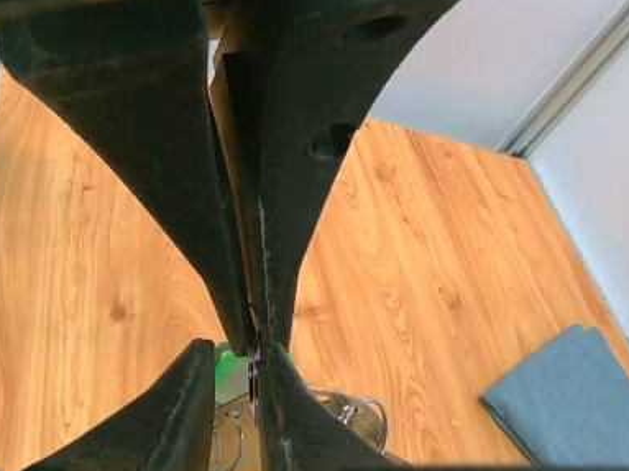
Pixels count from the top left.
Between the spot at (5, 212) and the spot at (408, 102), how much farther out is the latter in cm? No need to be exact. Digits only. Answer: 42
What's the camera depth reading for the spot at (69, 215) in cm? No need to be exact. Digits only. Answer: 52
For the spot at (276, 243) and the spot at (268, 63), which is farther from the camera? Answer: spot at (276, 243)
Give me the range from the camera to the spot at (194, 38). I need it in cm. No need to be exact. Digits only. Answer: 7
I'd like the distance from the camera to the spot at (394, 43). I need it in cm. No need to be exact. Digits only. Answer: 8
